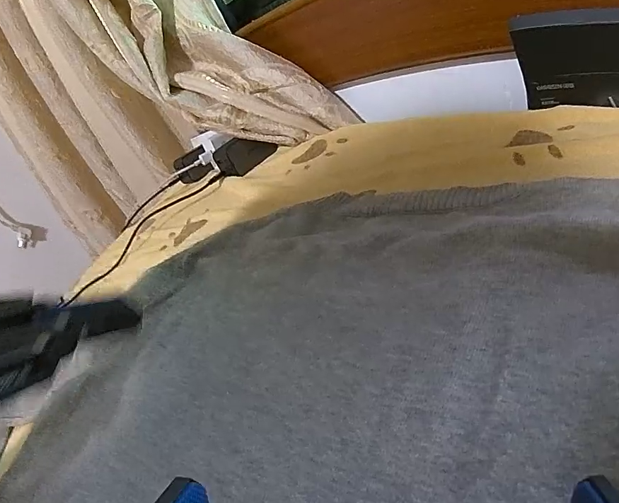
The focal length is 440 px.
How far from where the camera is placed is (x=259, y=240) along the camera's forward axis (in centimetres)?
31.0

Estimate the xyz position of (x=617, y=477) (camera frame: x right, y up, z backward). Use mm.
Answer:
(81, -57, -82)

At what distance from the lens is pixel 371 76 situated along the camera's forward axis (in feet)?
1.420

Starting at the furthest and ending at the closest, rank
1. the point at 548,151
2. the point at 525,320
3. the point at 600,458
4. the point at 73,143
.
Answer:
the point at 73,143
the point at 548,151
the point at 525,320
the point at 600,458

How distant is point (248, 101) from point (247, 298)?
29.6 centimetres

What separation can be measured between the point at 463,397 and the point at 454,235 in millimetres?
96

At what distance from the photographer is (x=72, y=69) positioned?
2.000 feet

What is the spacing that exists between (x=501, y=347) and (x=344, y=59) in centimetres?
38.2

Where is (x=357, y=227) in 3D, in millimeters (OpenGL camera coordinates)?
(28, 14, -259)

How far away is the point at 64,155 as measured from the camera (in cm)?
85.9

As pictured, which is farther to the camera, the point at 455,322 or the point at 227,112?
the point at 227,112

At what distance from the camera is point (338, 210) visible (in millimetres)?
288

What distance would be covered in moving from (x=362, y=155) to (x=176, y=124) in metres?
0.470

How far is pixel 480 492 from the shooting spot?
103mm

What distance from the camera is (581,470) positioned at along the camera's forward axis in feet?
0.298

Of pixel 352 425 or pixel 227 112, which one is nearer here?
pixel 352 425

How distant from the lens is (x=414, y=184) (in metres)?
0.286

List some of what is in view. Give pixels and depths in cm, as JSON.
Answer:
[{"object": "yellow bedspread", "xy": [609, 148], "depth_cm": 22.2}, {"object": "grey sweater", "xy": [467, 403], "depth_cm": 13.0}]
